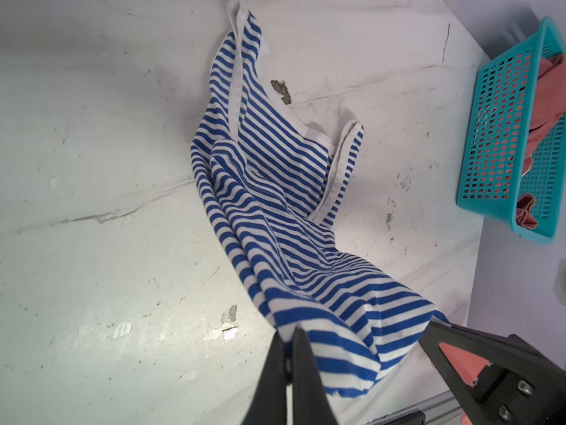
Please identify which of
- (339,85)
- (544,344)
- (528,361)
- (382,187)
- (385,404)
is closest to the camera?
(528,361)

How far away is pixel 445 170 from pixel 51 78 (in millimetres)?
568

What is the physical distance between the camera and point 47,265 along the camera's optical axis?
197 millimetres

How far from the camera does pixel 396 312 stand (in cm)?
16.6

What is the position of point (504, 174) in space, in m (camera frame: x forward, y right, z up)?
(0.403, 0.388, 0.062)

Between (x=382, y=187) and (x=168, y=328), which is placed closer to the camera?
(x=168, y=328)

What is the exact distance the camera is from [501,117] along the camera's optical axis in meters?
0.42

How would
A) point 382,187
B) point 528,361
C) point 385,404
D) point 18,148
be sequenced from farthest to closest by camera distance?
point 385,404
point 382,187
point 18,148
point 528,361

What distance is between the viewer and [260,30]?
0.25 metres

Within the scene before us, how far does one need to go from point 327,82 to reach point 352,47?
66mm

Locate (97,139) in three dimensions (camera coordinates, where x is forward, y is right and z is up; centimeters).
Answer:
(20.5, -15.5, 5.7)

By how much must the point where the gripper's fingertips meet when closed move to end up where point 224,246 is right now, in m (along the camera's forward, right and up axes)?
(0.046, -0.036, 0.031)

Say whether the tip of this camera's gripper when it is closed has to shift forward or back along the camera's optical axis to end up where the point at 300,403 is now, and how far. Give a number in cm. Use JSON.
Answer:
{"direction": "back", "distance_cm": 3.3}

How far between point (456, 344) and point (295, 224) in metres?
0.16

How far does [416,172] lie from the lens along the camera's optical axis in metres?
0.41

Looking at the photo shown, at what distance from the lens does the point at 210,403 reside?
270 millimetres

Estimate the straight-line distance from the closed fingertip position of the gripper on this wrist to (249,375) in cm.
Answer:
24.1

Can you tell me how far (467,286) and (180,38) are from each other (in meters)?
0.69

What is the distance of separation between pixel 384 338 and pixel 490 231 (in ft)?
1.98

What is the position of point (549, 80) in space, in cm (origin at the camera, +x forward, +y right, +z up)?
(43.2, 50.8, 23.4)

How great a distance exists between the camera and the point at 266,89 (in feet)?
0.88

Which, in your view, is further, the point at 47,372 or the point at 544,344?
the point at 544,344

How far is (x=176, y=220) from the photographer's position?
0.24 meters

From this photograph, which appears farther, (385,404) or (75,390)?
(385,404)

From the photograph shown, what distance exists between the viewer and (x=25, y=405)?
0.651 ft

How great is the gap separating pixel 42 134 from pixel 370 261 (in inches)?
15.56

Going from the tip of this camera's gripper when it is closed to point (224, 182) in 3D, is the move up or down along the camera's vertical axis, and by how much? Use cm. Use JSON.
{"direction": "up", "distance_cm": 7.3}
